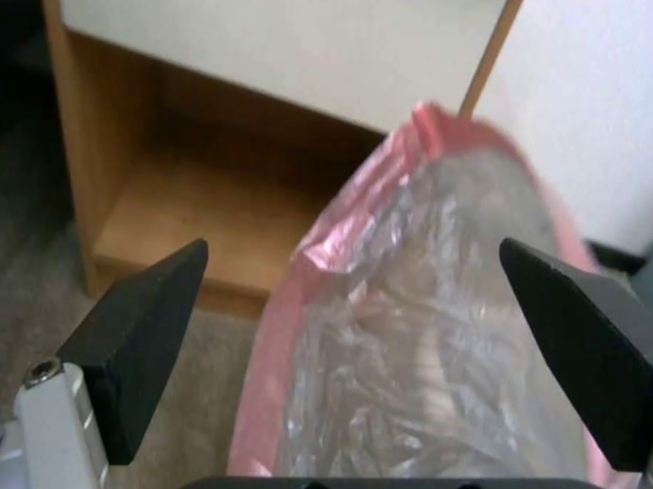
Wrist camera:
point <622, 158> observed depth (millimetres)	794
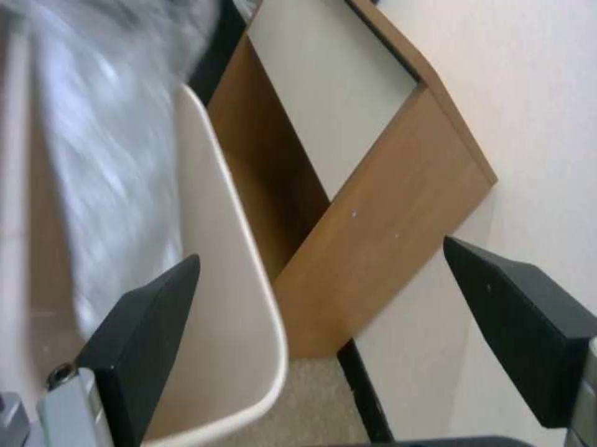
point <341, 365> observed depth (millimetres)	702
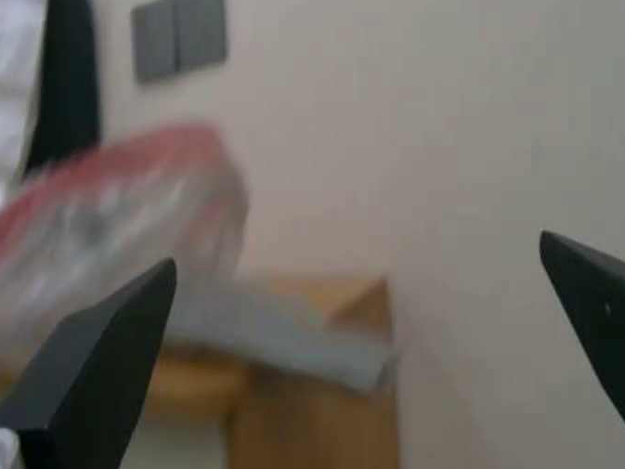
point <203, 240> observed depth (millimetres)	338
